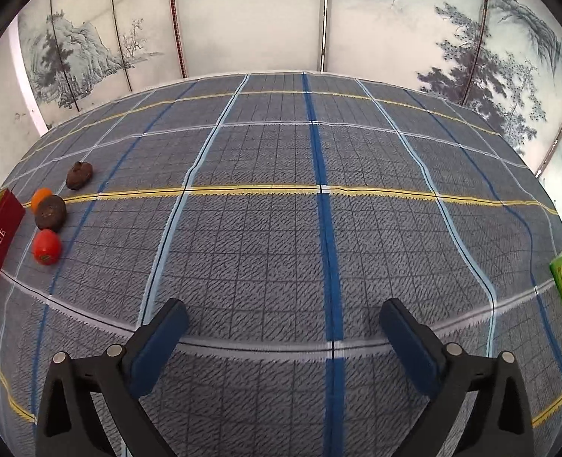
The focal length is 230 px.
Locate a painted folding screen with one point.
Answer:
[322, 24]

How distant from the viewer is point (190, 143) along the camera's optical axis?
213mm

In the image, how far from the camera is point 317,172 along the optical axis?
180mm

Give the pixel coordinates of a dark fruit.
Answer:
[51,212]

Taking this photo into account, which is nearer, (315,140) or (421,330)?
(421,330)

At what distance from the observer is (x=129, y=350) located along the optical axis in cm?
6.1

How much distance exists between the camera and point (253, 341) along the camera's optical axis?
10.4 cm

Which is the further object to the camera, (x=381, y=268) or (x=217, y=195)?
(x=217, y=195)

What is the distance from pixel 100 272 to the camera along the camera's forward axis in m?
0.124

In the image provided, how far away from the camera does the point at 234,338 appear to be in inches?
4.11

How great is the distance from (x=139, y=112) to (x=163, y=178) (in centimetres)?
23.6

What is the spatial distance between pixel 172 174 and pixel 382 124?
0.241 m

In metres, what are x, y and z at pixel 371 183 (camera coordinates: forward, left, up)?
(0.174, -0.073, 0.036)

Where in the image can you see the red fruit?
[46,247]

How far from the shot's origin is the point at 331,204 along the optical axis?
0.158 meters

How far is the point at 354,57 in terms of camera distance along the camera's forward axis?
1.849 feet

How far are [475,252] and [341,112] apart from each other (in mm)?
218

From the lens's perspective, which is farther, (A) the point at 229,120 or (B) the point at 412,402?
(A) the point at 229,120

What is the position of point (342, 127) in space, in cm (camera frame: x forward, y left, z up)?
(23.0, -6.7, 11.2)

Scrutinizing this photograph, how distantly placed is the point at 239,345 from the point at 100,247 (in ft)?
0.429
